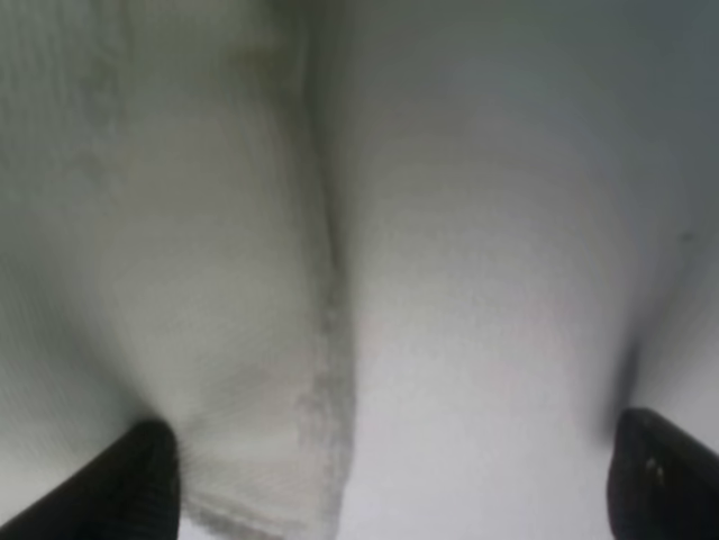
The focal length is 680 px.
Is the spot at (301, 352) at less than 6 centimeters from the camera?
No
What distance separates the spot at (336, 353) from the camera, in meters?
Approximately 0.113 meters
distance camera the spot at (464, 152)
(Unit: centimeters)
Approximately 9.6 centimeters
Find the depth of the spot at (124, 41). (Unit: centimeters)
Approximately 8.8 centimeters
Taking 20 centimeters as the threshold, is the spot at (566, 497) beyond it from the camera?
No
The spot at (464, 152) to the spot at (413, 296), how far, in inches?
Approximately 1.0 inches
